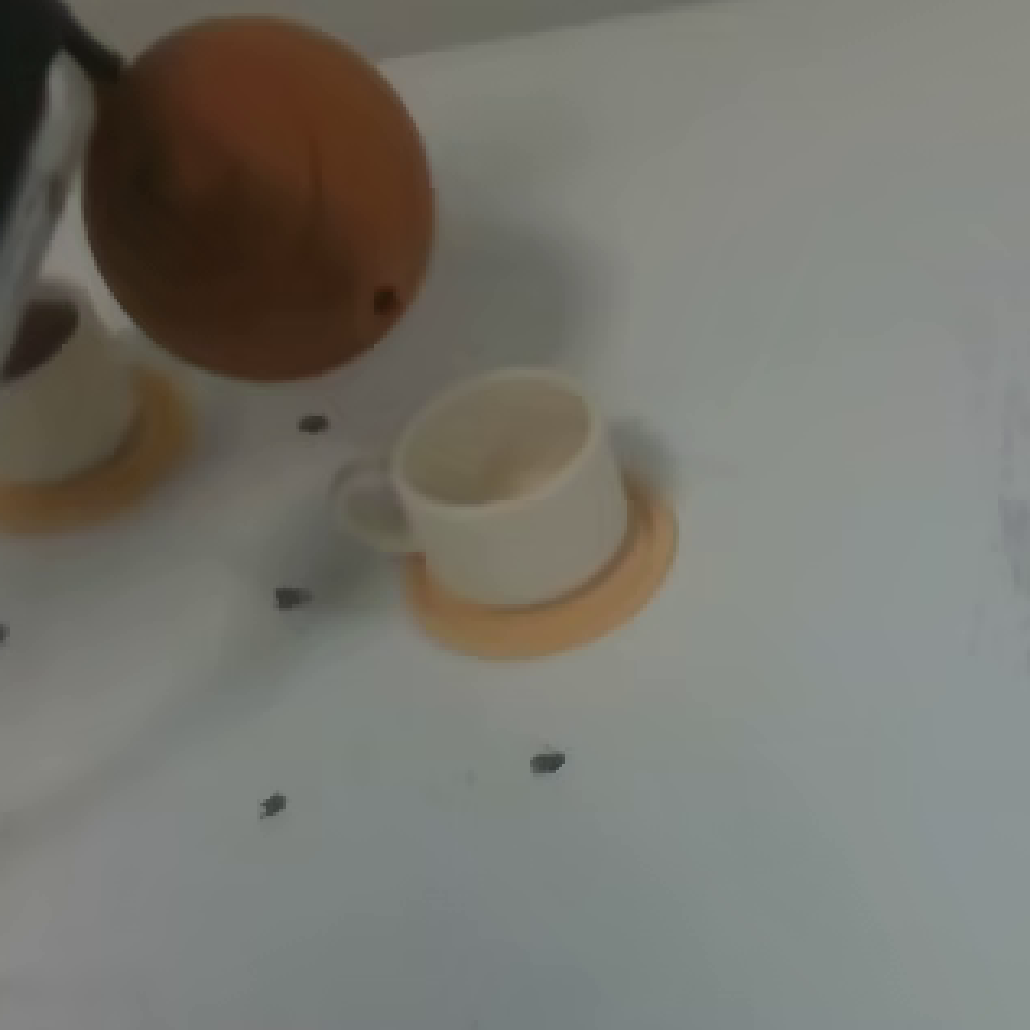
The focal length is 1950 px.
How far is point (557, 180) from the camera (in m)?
0.642
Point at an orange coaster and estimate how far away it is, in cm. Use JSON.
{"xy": [573, 622], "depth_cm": 50.1}
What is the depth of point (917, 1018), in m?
0.409
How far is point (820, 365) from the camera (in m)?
0.553
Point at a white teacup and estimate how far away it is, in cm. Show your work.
Location: (498, 485)
Edge pixels: (427, 410), (564, 595)
Apparent size = √((564 − 427)² + (595 − 410)²) = 230 px
Physical size ≈ 6.1 cm
Depth = focal length × physical size ÷ apparent size = 1950 × 6.1 ÷ 230 = 51.7 cm
